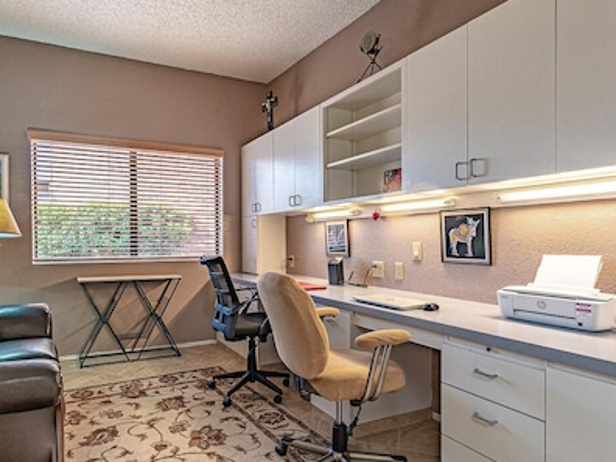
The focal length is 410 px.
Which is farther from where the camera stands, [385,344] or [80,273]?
[80,273]

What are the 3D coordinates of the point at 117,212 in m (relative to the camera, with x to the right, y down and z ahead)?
(-1.84, -0.18, 3.76)

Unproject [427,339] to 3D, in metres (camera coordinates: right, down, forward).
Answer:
(0.51, 0.49, 1.90)

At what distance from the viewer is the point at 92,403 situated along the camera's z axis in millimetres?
2639

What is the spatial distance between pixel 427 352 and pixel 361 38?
2322 millimetres

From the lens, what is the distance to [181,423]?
7.84 ft

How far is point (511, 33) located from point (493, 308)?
1.26m

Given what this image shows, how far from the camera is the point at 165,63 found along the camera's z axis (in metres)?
3.91

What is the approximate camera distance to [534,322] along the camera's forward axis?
1790mm

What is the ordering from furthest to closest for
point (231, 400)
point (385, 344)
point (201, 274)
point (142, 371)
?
point (201, 274)
point (142, 371)
point (231, 400)
point (385, 344)

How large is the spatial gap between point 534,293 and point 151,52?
3546 millimetres

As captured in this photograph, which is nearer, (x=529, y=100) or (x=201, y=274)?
(x=529, y=100)

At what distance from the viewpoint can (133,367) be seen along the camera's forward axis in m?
3.41

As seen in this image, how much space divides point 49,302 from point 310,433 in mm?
2603

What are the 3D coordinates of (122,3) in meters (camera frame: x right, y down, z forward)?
(-1.36, -1.65, 2.88)

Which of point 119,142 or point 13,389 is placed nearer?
point 13,389

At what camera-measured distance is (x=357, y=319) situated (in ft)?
7.71

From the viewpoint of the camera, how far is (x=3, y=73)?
3.24m

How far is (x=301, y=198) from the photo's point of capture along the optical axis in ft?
10.7

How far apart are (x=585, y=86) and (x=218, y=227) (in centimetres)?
335

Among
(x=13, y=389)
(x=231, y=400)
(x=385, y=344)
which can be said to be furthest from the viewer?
(x=231, y=400)

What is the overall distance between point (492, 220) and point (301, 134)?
1.59m

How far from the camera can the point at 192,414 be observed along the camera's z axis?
99.5 inches
